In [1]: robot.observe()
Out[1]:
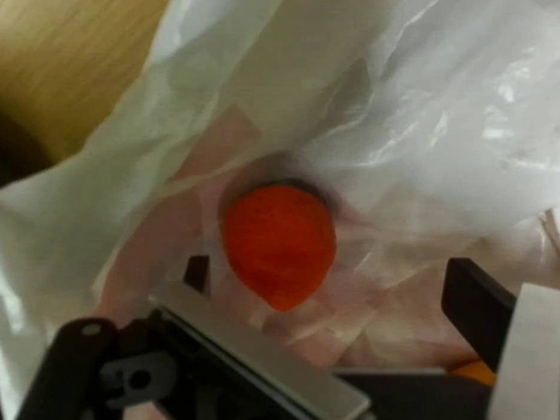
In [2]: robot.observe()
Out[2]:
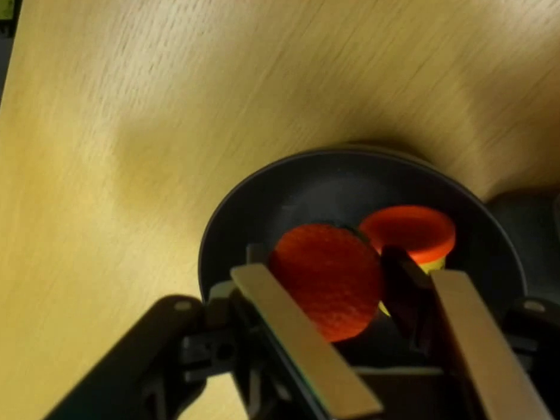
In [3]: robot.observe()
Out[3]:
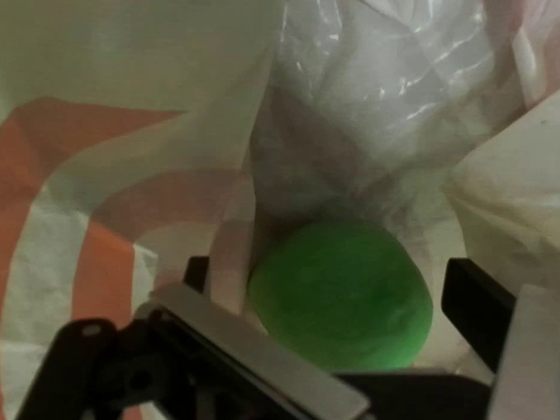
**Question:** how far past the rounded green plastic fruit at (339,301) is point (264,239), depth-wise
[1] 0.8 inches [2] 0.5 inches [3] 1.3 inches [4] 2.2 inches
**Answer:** 3

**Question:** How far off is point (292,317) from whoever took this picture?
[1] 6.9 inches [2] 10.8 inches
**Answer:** 1

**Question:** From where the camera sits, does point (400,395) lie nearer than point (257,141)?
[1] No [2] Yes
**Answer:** 2

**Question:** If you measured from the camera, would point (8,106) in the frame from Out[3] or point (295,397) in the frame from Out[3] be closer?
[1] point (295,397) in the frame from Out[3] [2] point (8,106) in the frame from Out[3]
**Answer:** 1

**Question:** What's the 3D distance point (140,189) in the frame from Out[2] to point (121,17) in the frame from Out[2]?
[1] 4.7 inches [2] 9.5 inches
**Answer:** 1

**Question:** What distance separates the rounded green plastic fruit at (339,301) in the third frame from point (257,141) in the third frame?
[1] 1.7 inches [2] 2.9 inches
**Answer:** 2

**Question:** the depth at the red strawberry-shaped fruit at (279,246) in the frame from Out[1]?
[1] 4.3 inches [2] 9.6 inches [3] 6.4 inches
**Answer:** 3

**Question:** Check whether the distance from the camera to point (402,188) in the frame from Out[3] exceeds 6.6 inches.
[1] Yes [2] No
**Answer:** 1

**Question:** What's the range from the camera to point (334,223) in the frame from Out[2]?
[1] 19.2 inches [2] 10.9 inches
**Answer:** 2

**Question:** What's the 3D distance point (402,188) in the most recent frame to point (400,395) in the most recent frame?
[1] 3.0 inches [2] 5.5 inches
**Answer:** 2

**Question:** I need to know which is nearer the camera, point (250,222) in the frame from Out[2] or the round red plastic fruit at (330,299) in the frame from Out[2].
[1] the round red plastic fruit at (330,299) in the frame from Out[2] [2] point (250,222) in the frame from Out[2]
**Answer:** 1

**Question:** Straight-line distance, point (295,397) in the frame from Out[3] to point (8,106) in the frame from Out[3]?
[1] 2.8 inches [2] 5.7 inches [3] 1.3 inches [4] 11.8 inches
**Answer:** 2

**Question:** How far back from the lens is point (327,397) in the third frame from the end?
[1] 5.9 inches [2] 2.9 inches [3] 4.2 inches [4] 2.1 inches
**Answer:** 2

